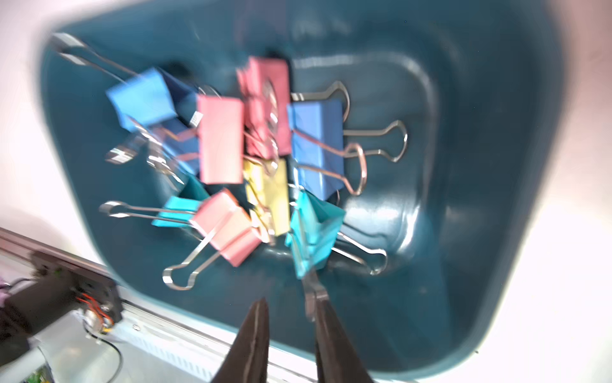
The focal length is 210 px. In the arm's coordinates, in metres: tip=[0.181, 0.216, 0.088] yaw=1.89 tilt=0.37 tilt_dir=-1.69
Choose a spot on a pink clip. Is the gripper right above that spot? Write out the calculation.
Pink clip: pixel (264, 76)
Where the gripper would land: (320, 260)
Offset right in the image ≈ -0.043 m
Offset up in the image ≈ 0.100 m
Image right, in the arm's axes = (cos(yaw), sin(yaw)) = (cos(1.89), sin(1.89)) = (-0.314, 0.949)
Image up, in the arm's axes = (-sin(yaw), cos(yaw)) = (-0.949, -0.314)
Move = offset right * image right + offset up * image up = -0.043 * (-0.314, 0.949) + 0.100 * (-0.949, -0.314) = (-0.081, -0.072) m
Goal = tip + move = (0.181, 0.216) + (-0.081, -0.072) = (0.100, 0.144) m
Distance to move = sqrt((-0.081)^2 + (-0.072)^2) = 0.108 m
Lined up (within 0.02 m)? 0.108 >= 0.02, so no
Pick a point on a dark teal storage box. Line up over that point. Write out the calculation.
Dark teal storage box: pixel (455, 68)
Where the gripper would land: (320, 260)
Offset right in the image ≈ 0.054 m
Offset up in the image ≈ 0.098 m
Image right, in the arm's axes = (cos(yaw), sin(yaw)) = (cos(1.89), sin(1.89)) = (-0.314, 0.949)
Image up, in the arm's axes = (-sin(yaw), cos(yaw)) = (-0.949, -0.314)
Move = offset right * image right + offset up * image up = 0.054 * (-0.314, 0.949) + 0.098 * (-0.949, -0.314) = (-0.110, 0.020) m
Goal = tip + move = (0.181, 0.216) + (-0.110, 0.020) = (0.071, 0.236) m
Distance to move = sqrt((-0.110)^2 + 0.020^2) = 0.112 m
Lined up before moving (within 0.02 m)? 0.112 >= 0.02, so no
